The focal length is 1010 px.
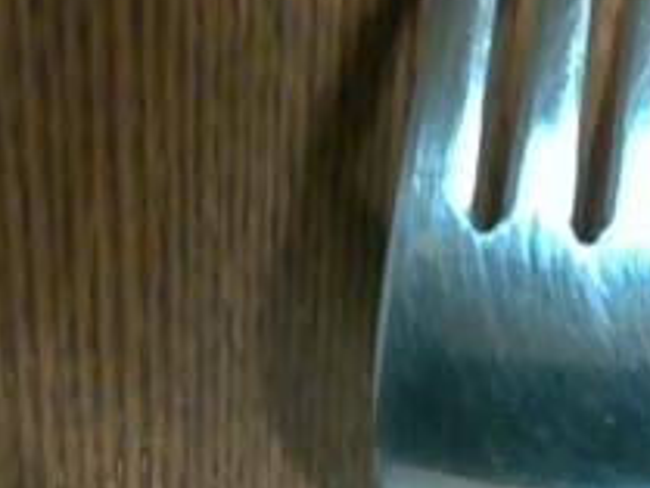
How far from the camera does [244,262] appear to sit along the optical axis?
86mm

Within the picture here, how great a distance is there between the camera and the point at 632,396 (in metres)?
0.065

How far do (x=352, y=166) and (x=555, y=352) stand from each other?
24 millimetres

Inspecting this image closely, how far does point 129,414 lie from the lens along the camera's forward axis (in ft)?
0.308

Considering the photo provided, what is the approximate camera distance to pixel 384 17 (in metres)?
0.076

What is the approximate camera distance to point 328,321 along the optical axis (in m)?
0.086

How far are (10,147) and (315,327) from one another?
0.027 metres

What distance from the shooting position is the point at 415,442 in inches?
2.75

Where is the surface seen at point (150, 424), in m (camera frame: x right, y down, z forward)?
(-0.014, 0.016, 0.094)

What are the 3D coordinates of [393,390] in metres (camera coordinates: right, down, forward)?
(0.005, 0.010, 0.069)

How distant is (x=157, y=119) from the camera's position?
0.273 feet

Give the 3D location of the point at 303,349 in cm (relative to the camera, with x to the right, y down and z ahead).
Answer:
(-0.1, 0.9, 8.8)

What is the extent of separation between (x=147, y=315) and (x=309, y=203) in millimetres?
18

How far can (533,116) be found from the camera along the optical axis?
6.5 centimetres

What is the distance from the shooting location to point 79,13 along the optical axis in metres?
0.082
